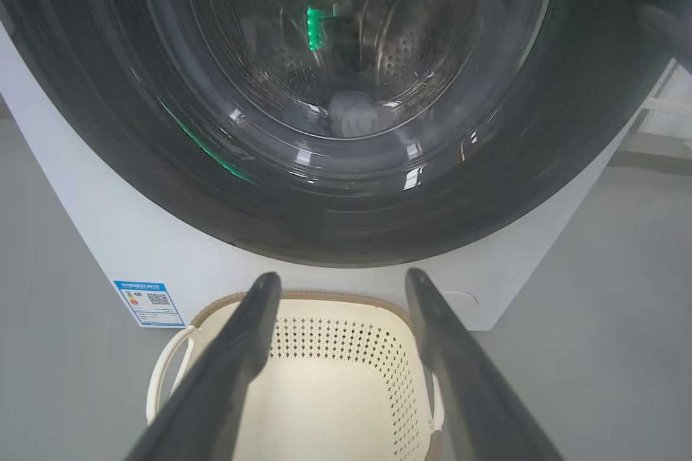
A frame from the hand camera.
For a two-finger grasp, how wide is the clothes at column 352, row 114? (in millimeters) 44 mm.
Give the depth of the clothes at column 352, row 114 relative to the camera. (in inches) 12.1 in.
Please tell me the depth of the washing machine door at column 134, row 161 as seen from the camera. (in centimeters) 26.2 cm.
